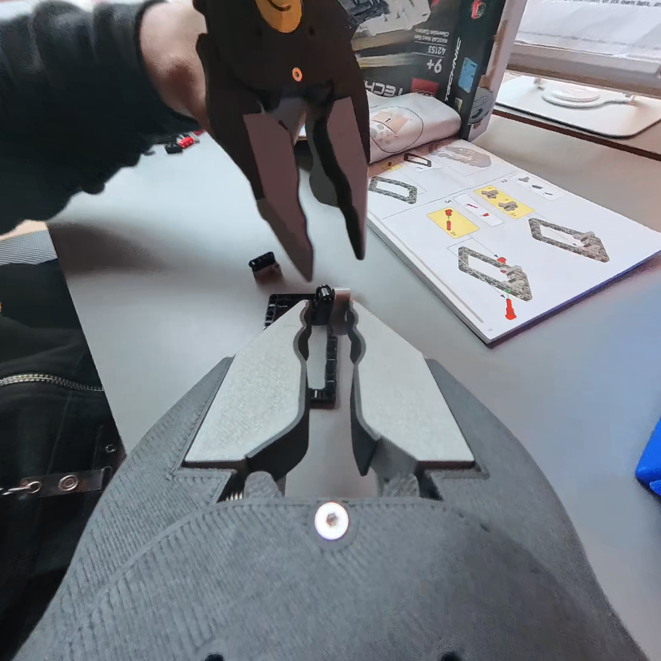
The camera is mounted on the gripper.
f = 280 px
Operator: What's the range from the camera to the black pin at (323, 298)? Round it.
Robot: 13 cm, roughly.
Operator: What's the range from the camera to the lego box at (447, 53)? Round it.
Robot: 34 cm, roughly.
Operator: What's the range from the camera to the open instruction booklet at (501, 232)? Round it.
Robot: 25 cm, roughly.
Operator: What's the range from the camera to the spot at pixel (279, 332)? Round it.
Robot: 11 cm, roughly.
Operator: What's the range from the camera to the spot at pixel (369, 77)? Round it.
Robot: 42 cm, roughly.
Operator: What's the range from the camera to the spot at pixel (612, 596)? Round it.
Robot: 12 cm, roughly.
